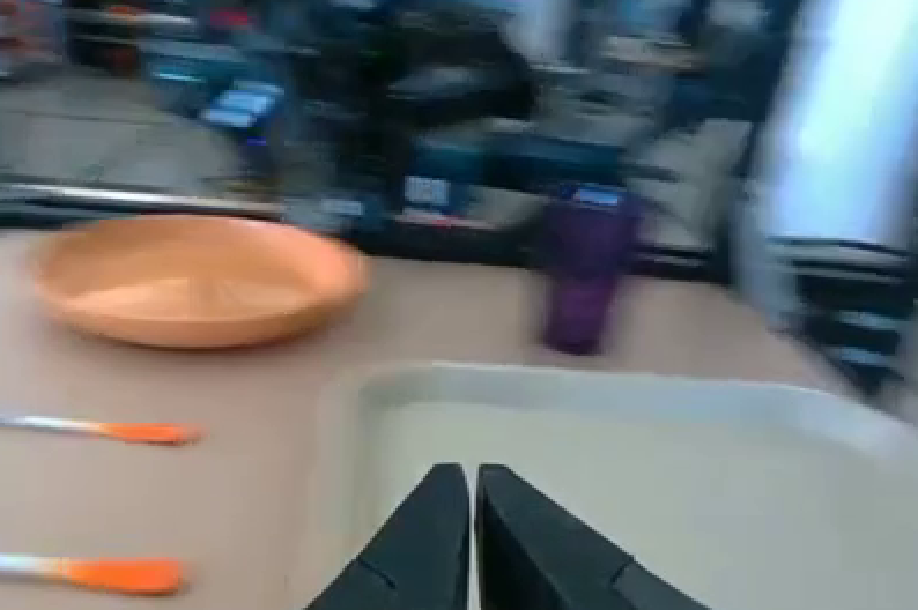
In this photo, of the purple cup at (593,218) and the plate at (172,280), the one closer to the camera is the purple cup.
